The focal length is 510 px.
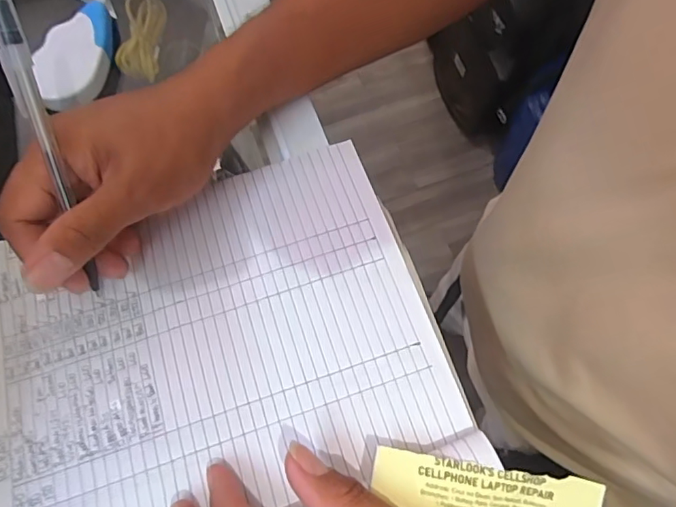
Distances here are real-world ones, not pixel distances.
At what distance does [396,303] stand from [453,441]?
0.241 ft

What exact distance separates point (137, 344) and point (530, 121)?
1.194m

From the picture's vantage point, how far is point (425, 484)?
229 mm

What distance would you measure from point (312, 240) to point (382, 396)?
0.307 feet

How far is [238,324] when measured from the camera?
0.274 metres

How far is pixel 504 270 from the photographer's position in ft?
1.061

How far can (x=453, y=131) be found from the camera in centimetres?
155.2

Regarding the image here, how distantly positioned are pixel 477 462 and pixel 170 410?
15.1cm

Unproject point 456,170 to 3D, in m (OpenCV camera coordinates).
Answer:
(0.348, -0.245, 1.509)

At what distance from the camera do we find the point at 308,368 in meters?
0.263

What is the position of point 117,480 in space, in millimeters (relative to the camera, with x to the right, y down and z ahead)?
(-106, 109, 245)

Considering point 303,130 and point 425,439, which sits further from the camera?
point 303,130

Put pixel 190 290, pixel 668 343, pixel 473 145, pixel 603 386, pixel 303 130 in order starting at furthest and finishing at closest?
pixel 473 145 → pixel 303 130 → pixel 190 290 → pixel 603 386 → pixel 668 343

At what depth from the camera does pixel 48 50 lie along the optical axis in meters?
0.330

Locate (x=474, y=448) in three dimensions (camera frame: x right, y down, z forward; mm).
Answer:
(63, 91, 239)

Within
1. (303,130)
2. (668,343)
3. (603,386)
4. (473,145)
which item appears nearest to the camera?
(668,343)

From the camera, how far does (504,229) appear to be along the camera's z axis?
1.070 feet

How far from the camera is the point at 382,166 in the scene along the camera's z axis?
152.7 centimetres

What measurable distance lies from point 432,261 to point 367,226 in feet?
3.734

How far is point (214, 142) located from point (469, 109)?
1402 millimetres

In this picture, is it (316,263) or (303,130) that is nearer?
(316,263)

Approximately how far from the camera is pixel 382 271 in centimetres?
28.2

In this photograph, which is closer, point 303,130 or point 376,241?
point 376,241
